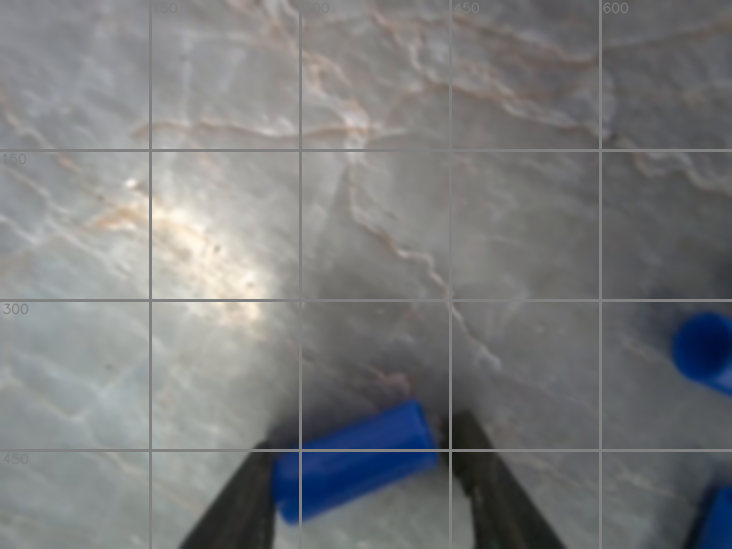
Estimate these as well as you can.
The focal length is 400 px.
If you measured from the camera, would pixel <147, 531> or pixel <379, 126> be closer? pixel <379, 126>
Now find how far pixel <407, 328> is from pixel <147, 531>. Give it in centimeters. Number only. 8.2
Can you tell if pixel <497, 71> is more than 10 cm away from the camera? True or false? false
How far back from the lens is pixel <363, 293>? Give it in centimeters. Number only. 8.8
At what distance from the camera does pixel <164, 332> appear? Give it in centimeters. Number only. 9.2
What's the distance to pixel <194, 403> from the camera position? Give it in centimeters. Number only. 9.7
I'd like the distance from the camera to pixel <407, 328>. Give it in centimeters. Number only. 9.0
